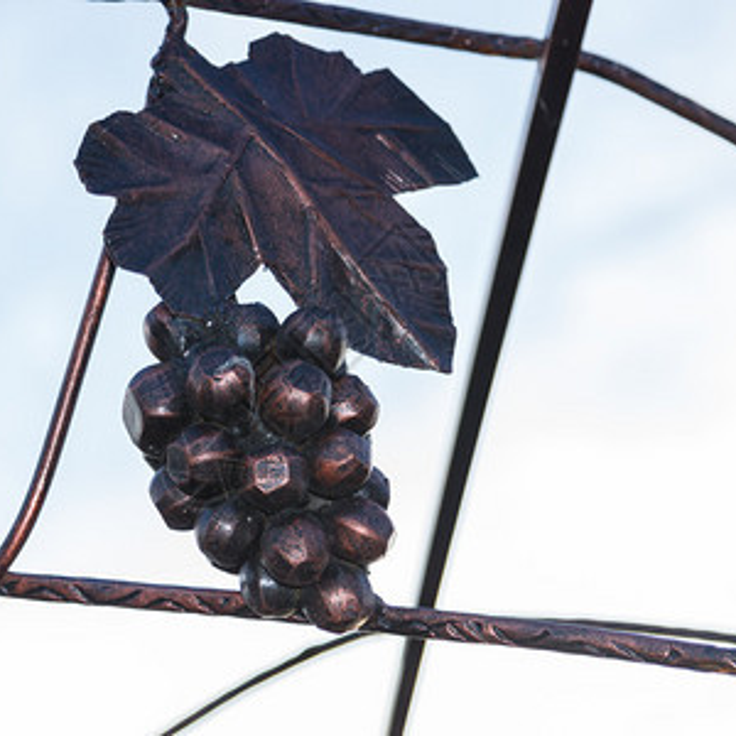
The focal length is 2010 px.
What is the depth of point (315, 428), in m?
0.66
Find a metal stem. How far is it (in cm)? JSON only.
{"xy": [33, 494], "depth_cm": 64.4}
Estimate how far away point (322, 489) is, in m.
0.66
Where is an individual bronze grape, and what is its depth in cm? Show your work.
Position in the image: (155, 408)
Edges: (150, 455), (163, 364)
Apparent span = √((163 − 150)² + (455 − 364)²) = 92 px
Actual span ≈ 3.0 cm
Depth = focal length × actual span ÷ apparent span = 2010 × 3.0 ÷ 92 = 65.5 cm
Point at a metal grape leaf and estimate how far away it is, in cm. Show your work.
Position in the image: (283, 192)
Edges: (96, 123), (445, 271)
Apparent span = √((445 − 96)² + (271 − 123)²) = 379 px
Actual span ≈ 13.6 cm
Depth = focal length × actual span ÷ apparent span = 2010 × 13.6 ÷ 379 = 72.1 cm
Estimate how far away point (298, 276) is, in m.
0.71
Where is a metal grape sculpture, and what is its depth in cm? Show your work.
Position in the image: (239, 361)
Edges: (268, 38), (288, 612)
Apparent span = √((288 − 268)² + (612 − 38)²) = 574 px
Actual span ≈ 20.1 cm
Depth = focal length × actual span ÷ apparent span = 2010 × 20.1 ÷ 574 = 70.4 cm
